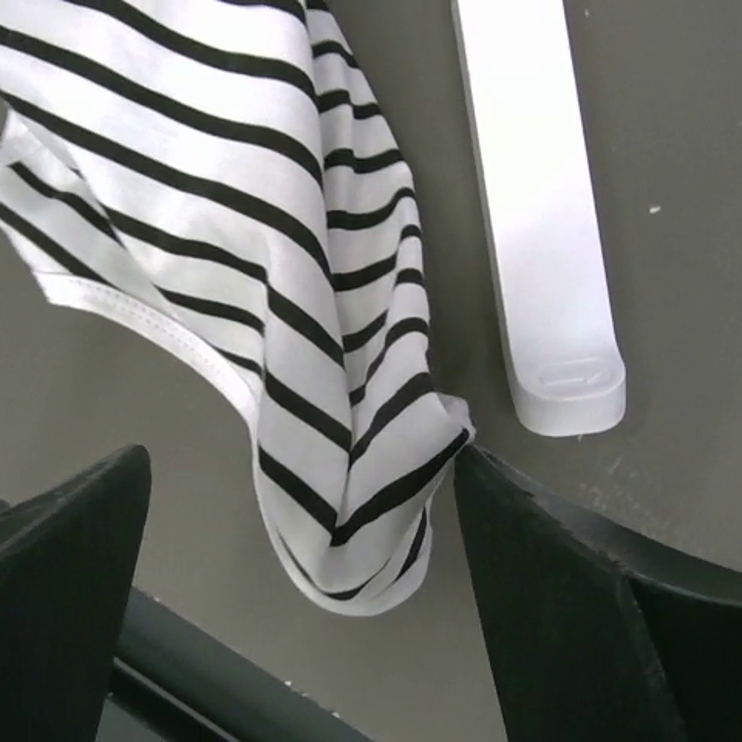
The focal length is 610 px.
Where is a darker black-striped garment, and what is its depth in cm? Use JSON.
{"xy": [195, 178], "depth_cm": 17.3}
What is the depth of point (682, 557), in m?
0.083
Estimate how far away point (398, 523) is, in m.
0.149
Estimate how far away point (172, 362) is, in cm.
21.7
